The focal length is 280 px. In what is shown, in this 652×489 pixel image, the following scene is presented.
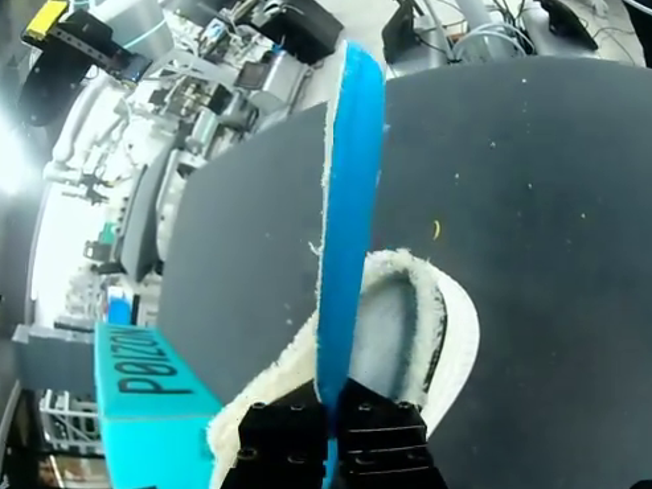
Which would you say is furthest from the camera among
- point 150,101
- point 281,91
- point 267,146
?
point 150,101

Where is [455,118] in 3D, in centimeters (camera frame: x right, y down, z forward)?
(9.4, -9.6, 17.7)

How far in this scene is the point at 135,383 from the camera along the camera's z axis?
10.12 inches

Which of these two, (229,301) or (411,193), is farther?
(229,301)

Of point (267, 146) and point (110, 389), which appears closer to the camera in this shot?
point (110, 389)

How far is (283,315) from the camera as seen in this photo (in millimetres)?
246

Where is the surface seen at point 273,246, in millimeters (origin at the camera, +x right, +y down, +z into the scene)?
(-54, 2, 283)

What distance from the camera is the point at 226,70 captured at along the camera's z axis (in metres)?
1.653

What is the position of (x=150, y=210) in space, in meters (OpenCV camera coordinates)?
(-0.739, -0.164, 1.010)

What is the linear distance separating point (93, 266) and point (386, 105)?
4.780m

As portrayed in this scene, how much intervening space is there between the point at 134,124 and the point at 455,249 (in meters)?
4.936

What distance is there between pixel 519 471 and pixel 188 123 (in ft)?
11.713

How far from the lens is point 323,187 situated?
0.254m

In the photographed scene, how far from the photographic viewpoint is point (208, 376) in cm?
32.4

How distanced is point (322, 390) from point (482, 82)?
23.0cm

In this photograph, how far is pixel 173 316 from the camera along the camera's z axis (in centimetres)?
46.4

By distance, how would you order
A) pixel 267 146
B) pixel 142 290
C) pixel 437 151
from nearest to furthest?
pixel 437 151, pixel 267 146, pixel 142 290

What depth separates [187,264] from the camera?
461 mm

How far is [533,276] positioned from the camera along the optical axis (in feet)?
0.394

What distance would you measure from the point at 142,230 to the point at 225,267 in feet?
3.164

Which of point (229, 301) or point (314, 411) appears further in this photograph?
point (229, 301)

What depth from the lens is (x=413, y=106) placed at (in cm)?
20.6

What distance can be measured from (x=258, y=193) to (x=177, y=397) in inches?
10.69
